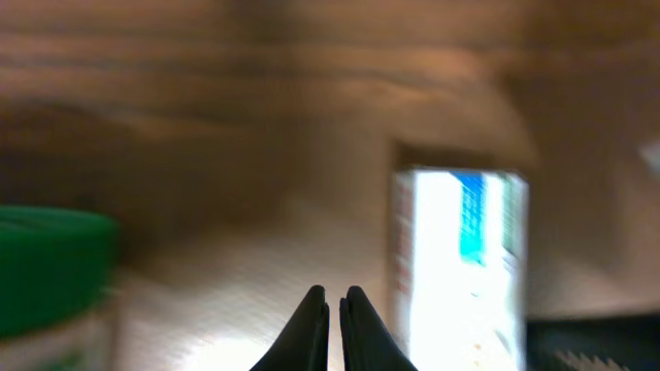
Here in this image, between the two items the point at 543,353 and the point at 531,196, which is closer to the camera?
the point at 543,353

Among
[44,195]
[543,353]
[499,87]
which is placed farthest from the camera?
[499,87]

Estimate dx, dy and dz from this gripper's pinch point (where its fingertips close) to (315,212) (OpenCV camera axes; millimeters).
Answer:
(-7, -22, 52)

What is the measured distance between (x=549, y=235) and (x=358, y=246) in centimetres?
11.0

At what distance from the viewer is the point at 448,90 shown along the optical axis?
166mm

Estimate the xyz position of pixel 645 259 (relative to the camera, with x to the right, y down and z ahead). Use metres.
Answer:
(0.188, 0.044, 0.200)

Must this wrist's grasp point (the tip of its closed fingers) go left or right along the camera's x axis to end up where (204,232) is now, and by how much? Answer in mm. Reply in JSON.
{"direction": "left", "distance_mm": 51}

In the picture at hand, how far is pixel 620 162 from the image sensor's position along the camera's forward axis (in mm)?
197

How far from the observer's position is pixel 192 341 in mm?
132

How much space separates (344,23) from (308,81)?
3.3cm

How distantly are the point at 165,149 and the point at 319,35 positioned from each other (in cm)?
8.2

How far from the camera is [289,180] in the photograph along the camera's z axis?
0.473 feet

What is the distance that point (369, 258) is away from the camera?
15.3 centimetres

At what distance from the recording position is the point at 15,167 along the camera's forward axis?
11.8cm

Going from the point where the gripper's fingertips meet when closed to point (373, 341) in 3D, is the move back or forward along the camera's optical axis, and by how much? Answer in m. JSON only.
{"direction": "back", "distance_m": 0.032}

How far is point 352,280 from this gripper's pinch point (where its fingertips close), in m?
0.057

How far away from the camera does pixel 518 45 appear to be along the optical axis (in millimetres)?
179

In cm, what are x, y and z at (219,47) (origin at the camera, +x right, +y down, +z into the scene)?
(-4.7, -5.7, 13.8)

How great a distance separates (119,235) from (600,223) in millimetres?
245

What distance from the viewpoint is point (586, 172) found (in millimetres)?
190

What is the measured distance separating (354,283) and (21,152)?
0.137 metres

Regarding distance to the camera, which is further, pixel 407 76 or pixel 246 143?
pixel 407 76

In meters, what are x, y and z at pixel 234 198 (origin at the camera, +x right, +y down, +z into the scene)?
(-0.040, 0.005, 0.138)

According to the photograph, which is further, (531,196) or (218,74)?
(531,196)

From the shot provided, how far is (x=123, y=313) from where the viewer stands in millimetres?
126

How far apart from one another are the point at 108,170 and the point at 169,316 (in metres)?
0.061

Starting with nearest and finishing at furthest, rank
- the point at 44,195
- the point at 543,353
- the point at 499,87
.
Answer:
1. the point at 44,195
2. the point at 543,353
3. the point at 499,87
